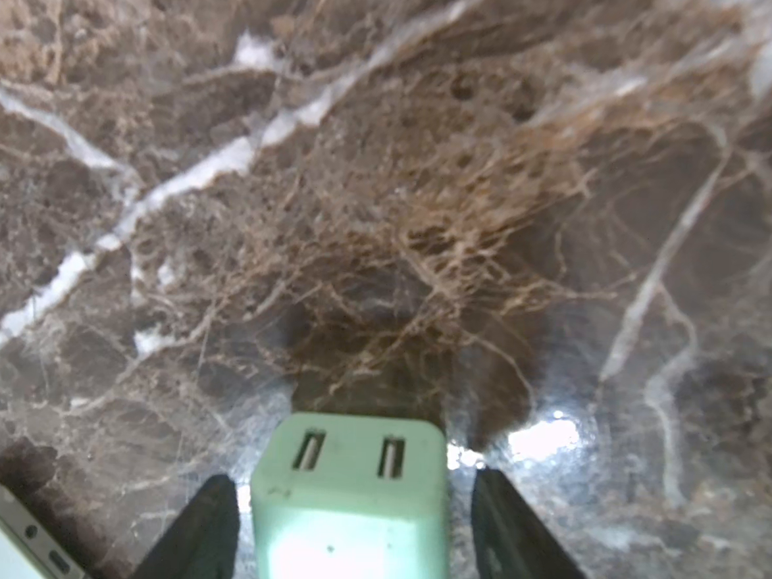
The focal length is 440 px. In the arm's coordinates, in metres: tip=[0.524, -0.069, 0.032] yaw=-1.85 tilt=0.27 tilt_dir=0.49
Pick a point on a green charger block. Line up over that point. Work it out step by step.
Green charger block: at (351, 537)
Spot straight below the gripper: (356, 496)
Offset right in the picture ≈ 0.001 m
Offset up in the picture ≈ 0.003 m
Picture right, in the arm's axes = (cos(yaw), sin(yaw)) = (cos(-1.85), sin(-1.85)) = (-0.276, -0.961)
Picture up, in the arm's axes = (-sin(yaw), cos(yaw)) = (0.961, -0.276)
Move = offset right · picture right + offset up · picture up = 0.001 · (-0.276, -0.961) + 0.003 · (0.961, -0.276) = (0.003, -0.002) m
New position = tip + move = (0.524, -0.069) + (0.003, -0.002) = (0.527, -0.071) m
Distance to move = √(0.003² + (-0.002)²) = 0.004 m
Lined up before moving (within 0.02 m)? 0.004 < 0.02, so yes
